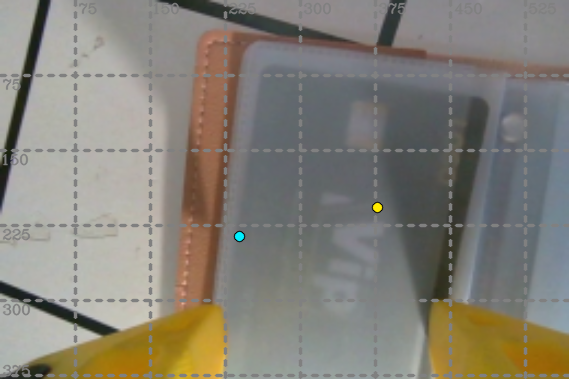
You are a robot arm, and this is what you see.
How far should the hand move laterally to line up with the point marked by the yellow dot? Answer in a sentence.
Seen from the wrist camera, the point marked by the yellow dot is offset from the fingertips by 1.3 cm right.
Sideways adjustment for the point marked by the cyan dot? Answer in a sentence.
Measured sideways from the fingers, the position of the point marked by the cyan dot is 2.3 cm left.
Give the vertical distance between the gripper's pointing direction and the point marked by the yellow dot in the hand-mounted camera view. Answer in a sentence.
The end-effector-frame vertical offset from the gripper line to the point marked by the yellow dot comes out to 2.3 cm up.
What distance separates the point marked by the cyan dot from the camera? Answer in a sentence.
Along the camera's viewing axis, the point marked by the cyan dot is 10.4 cm out.
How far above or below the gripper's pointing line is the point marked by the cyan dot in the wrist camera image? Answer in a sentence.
In the gripper's frame, the point marked by the cyan dot sits relative to its pointing line, up or down, at 1.2 cm up.
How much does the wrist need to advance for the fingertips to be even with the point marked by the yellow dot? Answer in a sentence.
In the pointing direction, the distance still to close between the jaws and the point marked by the yellow dot is 1.5 cm.
